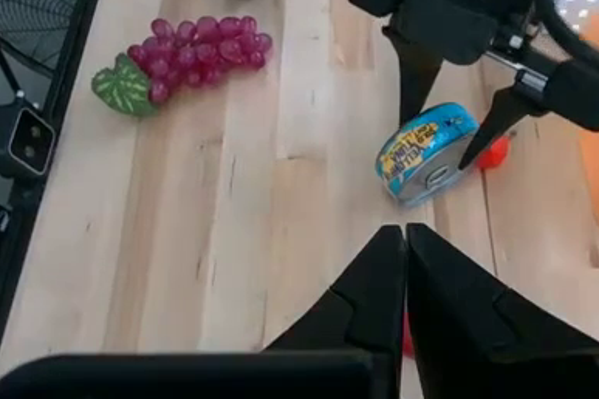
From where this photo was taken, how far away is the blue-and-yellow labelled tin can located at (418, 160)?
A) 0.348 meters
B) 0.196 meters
A) 0.348 meters
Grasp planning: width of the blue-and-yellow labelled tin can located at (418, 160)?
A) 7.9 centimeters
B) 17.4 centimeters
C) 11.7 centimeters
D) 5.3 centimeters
A) 7.9 centimeters
